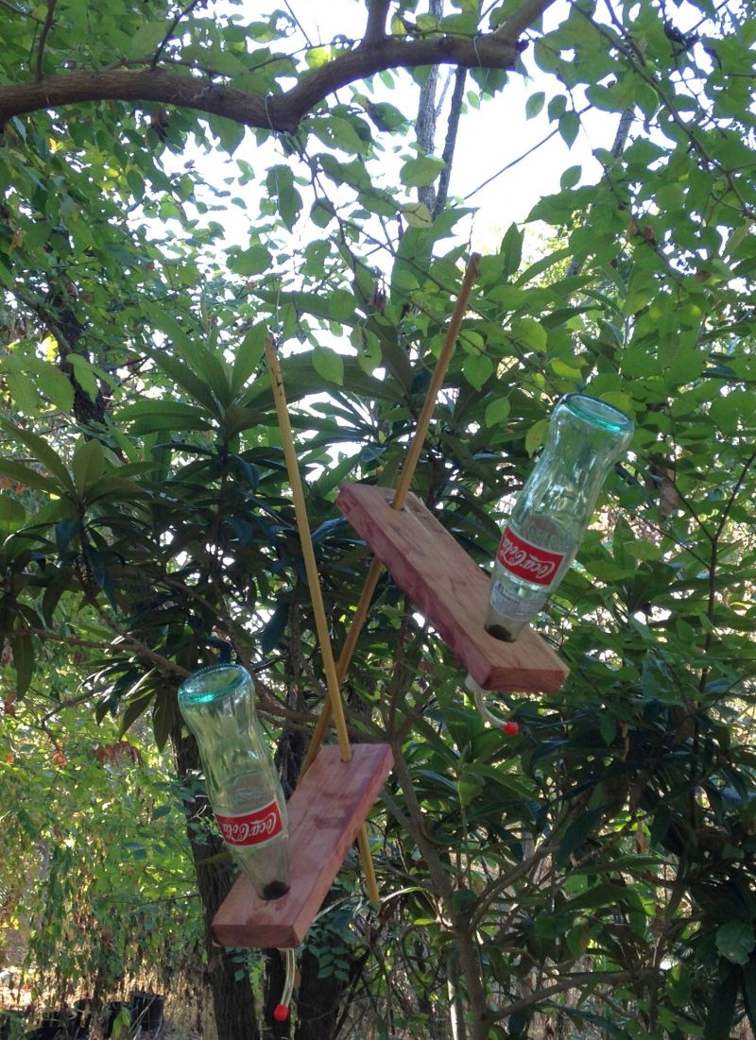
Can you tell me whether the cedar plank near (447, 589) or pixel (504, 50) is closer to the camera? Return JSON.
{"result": "cedar plank near (447, 589)"}
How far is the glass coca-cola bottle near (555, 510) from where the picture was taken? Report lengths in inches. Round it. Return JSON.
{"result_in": 40}
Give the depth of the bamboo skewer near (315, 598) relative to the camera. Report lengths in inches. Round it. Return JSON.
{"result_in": 44}
